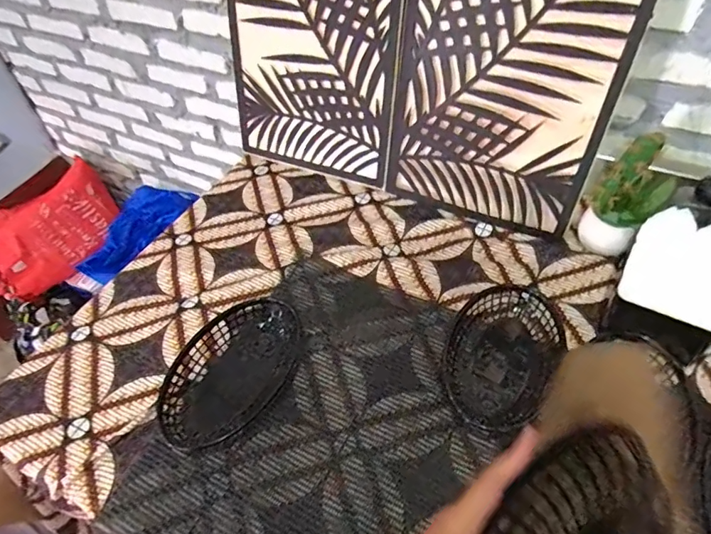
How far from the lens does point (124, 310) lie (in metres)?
0.681

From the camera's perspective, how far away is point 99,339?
65.2 centimetres

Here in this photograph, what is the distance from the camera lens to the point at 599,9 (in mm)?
574

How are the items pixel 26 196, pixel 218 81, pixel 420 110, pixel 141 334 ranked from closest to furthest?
pixel 141 334 < pixel 420 110 < pixel 218 81 < pixel 26 196

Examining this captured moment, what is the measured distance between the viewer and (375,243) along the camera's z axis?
2.471ft

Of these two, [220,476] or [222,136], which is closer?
[220,476]

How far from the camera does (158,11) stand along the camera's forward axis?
98.1 centimetres

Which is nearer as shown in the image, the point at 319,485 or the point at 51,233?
the point at 319,485

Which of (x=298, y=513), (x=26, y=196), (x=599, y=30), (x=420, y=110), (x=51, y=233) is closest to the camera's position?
(x=298, y=513)

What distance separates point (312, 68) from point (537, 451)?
2.205ft

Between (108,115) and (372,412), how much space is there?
3.891ft

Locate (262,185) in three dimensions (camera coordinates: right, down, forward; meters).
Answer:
(-0.174, -0.151, 0.879)

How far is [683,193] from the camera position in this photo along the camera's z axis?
0.661 metres

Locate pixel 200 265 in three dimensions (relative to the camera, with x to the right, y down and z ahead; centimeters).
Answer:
(-24.1, -0.3, 73.3)

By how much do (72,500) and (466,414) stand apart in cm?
45.2

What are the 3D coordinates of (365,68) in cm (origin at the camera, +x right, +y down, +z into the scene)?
(1.4, -30.6, 73.9)

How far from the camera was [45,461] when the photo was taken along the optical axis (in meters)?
0.545

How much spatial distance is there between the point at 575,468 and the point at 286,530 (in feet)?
1.044

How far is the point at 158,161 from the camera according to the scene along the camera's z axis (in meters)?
1.393

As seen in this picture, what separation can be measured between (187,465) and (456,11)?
2.171ft

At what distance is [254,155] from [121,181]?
840 millimetres

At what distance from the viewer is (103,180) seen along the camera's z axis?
155.7cm

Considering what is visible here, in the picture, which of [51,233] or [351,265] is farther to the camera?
[51,233]
